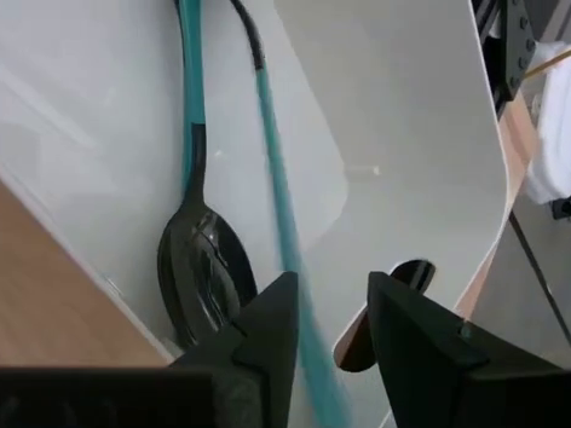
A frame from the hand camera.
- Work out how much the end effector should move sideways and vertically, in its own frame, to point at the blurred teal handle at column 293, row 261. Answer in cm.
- left by 1.2cm and down by 2.9cm
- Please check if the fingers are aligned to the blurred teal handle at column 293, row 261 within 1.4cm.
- nope
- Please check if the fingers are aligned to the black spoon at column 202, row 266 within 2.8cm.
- nope
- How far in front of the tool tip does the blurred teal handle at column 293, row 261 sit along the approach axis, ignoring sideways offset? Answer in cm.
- 7.3cm
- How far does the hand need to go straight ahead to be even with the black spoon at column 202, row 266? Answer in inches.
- 1.0in
